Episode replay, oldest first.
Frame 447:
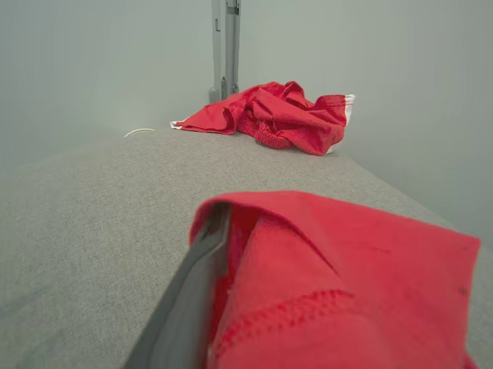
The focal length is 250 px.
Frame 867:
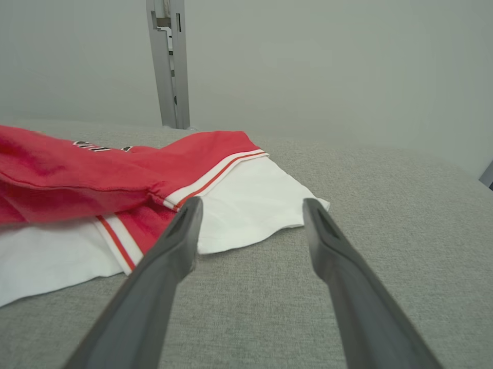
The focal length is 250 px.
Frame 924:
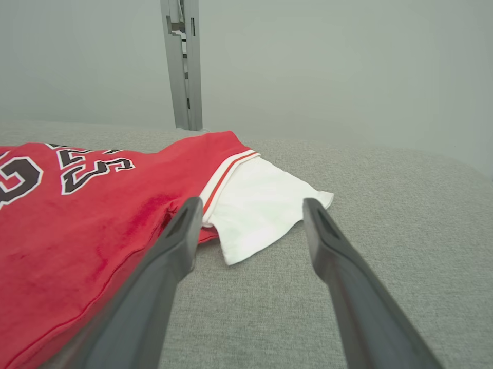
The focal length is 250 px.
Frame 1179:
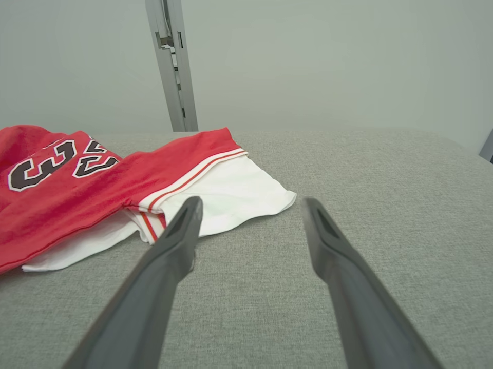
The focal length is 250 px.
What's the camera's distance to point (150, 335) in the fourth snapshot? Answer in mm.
59
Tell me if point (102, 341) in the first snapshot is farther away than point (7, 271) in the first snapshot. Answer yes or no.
no
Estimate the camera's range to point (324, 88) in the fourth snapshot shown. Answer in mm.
688
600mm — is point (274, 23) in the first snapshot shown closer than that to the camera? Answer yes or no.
no
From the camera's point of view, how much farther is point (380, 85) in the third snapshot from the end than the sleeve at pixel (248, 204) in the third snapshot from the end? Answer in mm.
392
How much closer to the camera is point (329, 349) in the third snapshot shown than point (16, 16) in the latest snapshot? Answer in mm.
409
